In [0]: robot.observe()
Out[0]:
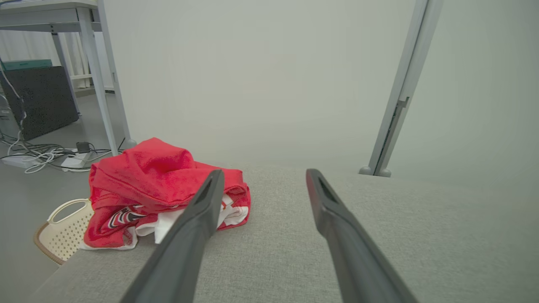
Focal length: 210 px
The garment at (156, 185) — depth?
Roughly 21.4 centimetres
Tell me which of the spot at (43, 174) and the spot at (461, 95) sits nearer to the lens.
The spot at (461, 95)
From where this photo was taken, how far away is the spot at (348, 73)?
Roughly 65.5 centimetres
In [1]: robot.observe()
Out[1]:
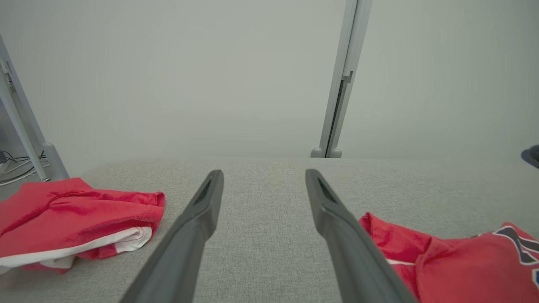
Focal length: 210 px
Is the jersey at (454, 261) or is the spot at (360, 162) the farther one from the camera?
The spot at (360, 162)
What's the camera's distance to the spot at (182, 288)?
Roughly 5.9 centimetres
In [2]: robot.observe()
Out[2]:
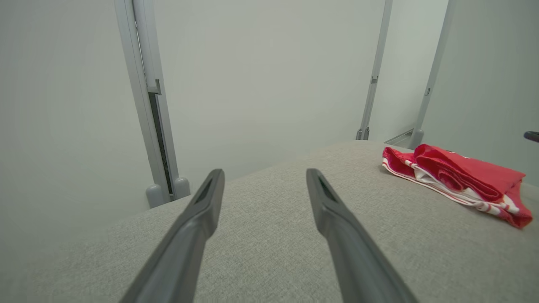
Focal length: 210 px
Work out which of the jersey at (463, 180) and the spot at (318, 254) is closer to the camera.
The spot at (318, 254)
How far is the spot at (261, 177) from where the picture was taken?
Roughly 35.9 centimetres
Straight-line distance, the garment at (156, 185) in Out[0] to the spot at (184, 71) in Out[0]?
Roughly 63.7 centimetres
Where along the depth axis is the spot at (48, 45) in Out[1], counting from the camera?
Roughly 54.6 centimetres
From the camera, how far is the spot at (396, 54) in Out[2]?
Roughly 101.1 centimetres
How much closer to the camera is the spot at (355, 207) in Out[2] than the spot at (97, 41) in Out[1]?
28.9 centimetres
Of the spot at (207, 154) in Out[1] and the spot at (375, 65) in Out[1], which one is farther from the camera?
The spot at (207, 154) in Out[1]
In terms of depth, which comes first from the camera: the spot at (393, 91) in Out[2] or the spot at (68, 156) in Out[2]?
The spot at (68, 156) in Out[2]
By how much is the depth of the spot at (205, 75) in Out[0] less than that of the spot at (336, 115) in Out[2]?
25.0 centimetres
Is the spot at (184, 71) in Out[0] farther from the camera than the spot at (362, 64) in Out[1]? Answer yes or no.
Yes
